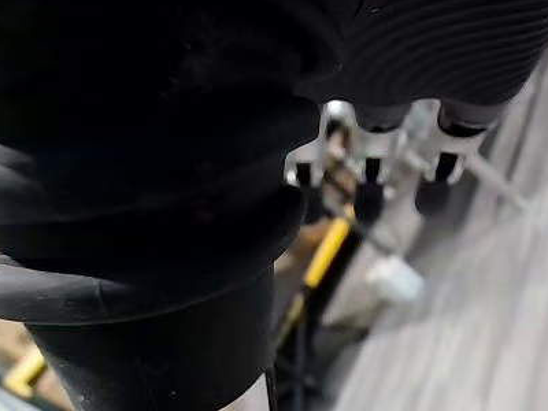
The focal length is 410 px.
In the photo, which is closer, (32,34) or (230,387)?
(32,34)

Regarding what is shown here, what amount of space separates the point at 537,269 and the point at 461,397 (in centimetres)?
37.0

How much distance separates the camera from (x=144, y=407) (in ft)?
0.214

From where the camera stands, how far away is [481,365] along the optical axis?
886 mm

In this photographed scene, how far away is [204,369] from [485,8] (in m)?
0.067

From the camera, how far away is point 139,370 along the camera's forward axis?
6.3cm

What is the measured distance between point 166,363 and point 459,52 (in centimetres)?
6.7

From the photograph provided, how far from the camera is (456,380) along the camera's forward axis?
0.925m

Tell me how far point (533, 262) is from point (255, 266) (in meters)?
1.144

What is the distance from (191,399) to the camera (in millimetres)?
66

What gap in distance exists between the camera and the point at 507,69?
0.231 feet

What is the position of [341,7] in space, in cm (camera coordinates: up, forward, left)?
(2.5, 5.6, -0.9)

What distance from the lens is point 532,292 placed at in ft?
2.967

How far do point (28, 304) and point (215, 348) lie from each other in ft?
0.087

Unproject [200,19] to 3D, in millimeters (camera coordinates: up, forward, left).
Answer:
(19, 48, 7)

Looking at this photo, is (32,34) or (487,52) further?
(487,52)

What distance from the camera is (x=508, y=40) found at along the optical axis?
6.4 cm

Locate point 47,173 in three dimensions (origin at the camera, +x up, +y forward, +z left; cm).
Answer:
(0.3, 5.0, 2.5)

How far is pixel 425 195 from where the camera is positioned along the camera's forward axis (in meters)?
0.135
